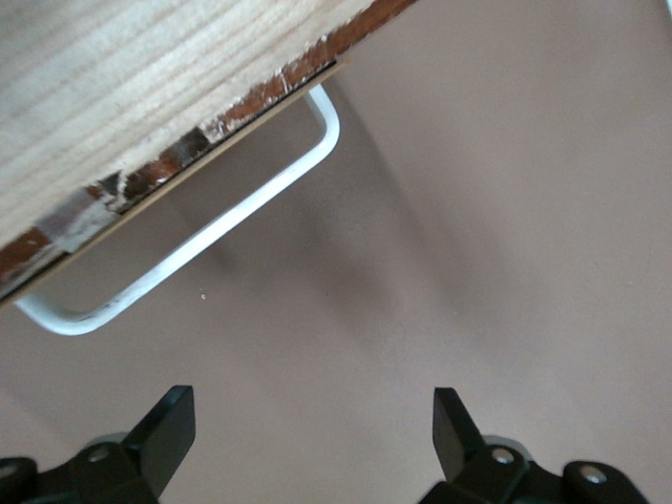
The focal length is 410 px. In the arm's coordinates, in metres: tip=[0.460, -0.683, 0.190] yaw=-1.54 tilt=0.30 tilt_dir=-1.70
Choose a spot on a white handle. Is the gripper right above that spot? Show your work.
White handle: pixel (57, 319)
Spot straight below the gripper: (260, 299)
Error right in the image: about -0.108 m
Error up in the image: about 0.030 m, after correcting for the viewing angle (in raw pixels, the point is below the landing spot)
Image right, in the arm's axes = (cos(yaw), sin(yaw)) = (cos(-1.54), sin(-1.54)) = (0.031, -1.000)
Image up, in the arm's axes = (-sin(yaw), cos(yaw)) = (1.000, 0.031)
Move = error right * image right + error up * image up = -0.108 * (0.031, -1.000) + 0.030 * (1.000, 0.031) = (0.027, 0.109) m
Target = tip + move = (0.460, -0.683) + (0.027, 0.109) = (0.487, -0.574) m
Distance to move = sqrt(0.027^2 + 0.109^2) = 0.112 m
Lined up (within 0.02 m)? 0.112 >= 0.02, so no
